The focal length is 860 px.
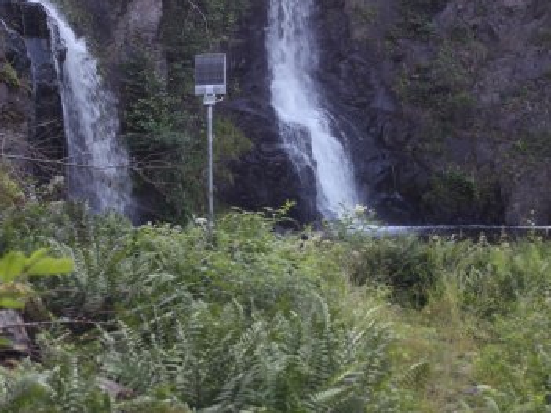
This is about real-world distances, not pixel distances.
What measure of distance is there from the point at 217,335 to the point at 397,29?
2267 cm

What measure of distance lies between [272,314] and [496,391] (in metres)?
1.75

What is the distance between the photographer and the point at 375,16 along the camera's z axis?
26.6 m

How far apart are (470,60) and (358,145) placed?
463 cm

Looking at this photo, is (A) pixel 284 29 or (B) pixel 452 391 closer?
(B) pixel 452 391

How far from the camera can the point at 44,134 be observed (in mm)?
16220

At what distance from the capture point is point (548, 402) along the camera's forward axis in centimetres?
596

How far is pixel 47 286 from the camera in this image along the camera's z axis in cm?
587

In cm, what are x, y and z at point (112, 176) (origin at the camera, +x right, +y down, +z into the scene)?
(-357, -65, 1873)

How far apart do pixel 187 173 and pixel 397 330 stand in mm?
12917

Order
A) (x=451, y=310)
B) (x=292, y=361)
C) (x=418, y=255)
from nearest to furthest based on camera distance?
(x=292, y=361) → (x=451, y=310) → (x=418, y=255)

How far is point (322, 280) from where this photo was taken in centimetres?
840

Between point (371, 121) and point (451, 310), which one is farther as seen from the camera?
point (371, 121)

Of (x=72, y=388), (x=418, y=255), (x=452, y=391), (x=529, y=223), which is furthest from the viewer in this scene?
(x=529, y=223)

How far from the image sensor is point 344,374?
4.96 metres

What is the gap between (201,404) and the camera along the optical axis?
450 centimetres

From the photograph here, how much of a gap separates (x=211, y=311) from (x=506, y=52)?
22855mm

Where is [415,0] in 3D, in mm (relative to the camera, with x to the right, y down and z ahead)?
(4323, -6358, 26667)

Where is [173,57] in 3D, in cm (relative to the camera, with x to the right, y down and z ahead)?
(-264, -386, 2227)

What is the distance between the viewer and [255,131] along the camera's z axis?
23.2 metres

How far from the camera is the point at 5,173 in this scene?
8.20 metres

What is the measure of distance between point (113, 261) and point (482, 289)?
5.51 metres
